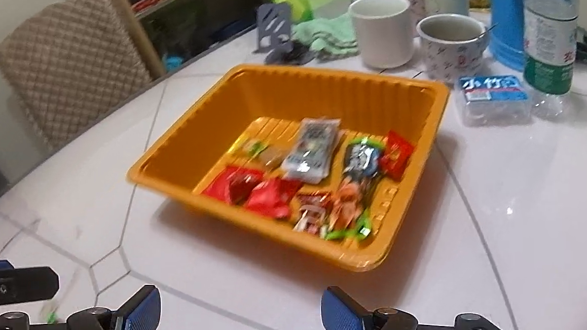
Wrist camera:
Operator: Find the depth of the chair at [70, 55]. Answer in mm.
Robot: 1076
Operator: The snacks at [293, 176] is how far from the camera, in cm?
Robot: 38
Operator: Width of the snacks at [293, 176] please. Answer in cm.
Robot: 4
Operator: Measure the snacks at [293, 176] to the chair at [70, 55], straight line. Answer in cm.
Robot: 103
